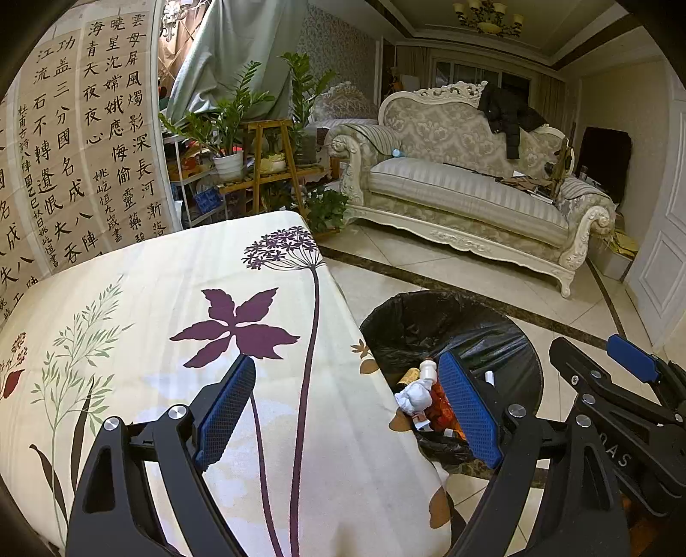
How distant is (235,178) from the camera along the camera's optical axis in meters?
1.10

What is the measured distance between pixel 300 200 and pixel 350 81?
3.16 metres

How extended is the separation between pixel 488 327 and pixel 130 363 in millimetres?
486

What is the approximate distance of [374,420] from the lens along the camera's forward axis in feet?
0.58

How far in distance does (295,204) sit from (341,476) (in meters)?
1.41

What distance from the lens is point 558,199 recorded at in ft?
4.04

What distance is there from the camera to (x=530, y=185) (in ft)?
3.98

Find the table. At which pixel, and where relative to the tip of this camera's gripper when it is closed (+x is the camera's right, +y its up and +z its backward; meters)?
(142, 300), offset (-0.271, 0.019, -0.141)

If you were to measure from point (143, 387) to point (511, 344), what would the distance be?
47.1cm

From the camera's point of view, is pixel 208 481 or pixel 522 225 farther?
pixel 522 225

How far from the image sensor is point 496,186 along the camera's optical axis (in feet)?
4.09

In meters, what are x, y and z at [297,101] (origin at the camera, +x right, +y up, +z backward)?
(-0.240, 0.925, -1.047)

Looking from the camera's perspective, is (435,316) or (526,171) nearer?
(435,316)

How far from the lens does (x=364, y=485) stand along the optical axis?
13.8 cm

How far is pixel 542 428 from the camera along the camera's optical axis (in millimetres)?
59

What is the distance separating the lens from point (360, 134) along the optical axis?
1380 millimetres

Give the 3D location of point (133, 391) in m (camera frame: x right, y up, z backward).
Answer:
(-0.200, -0.097, -0.173)

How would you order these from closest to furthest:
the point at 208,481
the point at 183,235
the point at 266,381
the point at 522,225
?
the point at 208,481 < the point at 266,381 < the point at 183,235 < the point at 522,225
